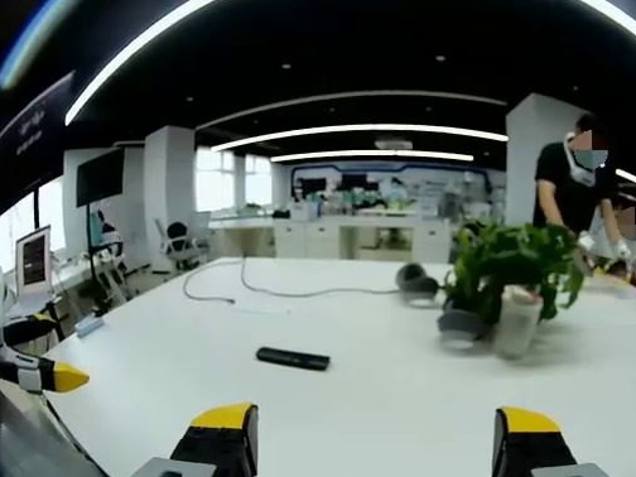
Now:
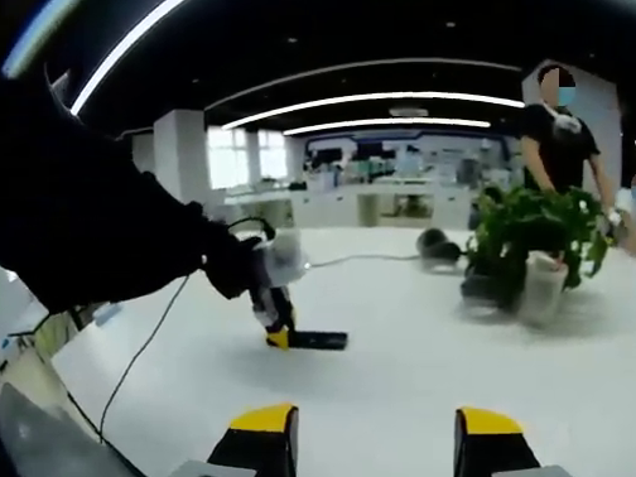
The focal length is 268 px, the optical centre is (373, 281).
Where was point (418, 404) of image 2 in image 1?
[395, 433]
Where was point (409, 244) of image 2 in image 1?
[388, 278]
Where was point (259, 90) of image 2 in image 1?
[250, 114]
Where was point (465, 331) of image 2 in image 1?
[441, 363]
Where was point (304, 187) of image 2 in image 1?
[288, 215]
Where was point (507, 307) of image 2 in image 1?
[483, 339]
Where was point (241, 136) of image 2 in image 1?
[229, 160]
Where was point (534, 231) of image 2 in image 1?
[510, 266]
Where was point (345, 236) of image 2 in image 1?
[326, 268]
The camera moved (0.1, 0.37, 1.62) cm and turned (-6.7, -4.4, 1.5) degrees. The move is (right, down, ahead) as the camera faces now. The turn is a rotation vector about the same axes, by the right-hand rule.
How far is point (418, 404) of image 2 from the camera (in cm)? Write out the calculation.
In image 1: (395, 433)
Lens distortion: too large to triangulate
Depth by eye ≈ 32.8 cm
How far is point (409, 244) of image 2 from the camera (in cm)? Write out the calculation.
In image 1: (388, 278)
Lens distortion: small
With the camera's turn undone = (388, 278) rotated by (6.7, 4.4, -1.5) degrees = (409, 246)
Disparity in y = 246 - 244 = 2 px, too small to triangulate
Depth by eye ≈ 95.9 cm
